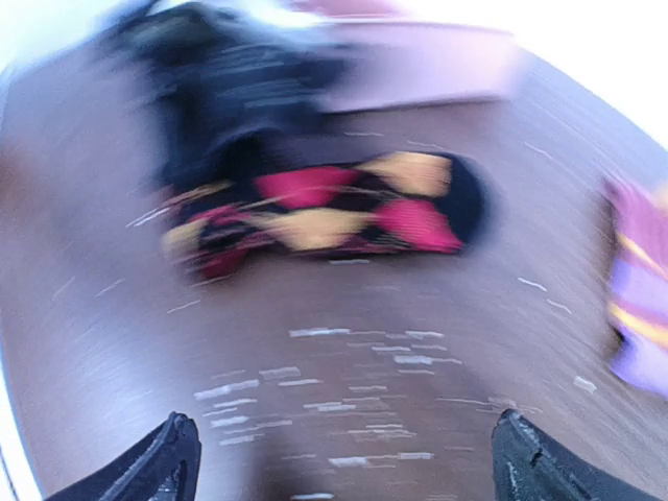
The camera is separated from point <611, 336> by 169 mm.
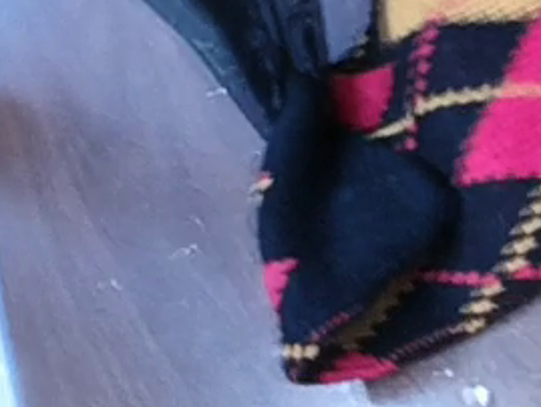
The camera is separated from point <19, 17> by 402 mm.
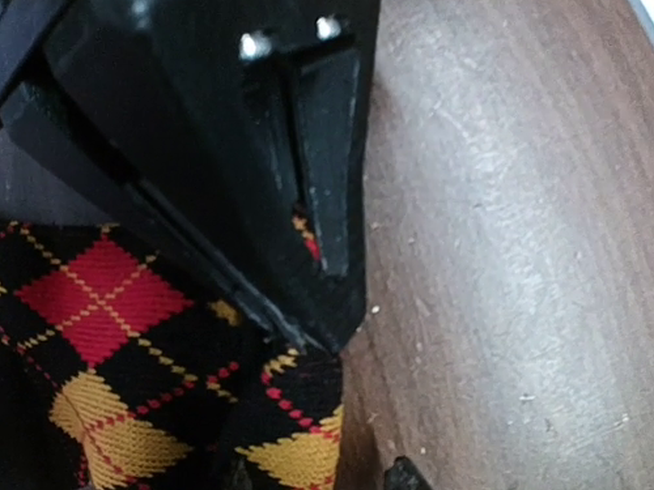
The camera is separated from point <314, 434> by 90 mm.
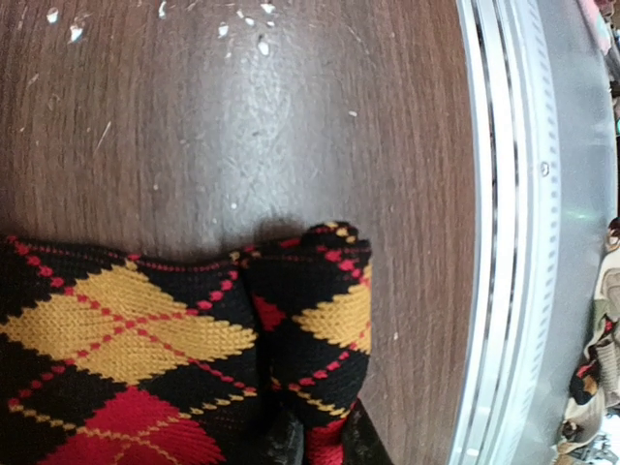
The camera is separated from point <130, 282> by 64 mm.
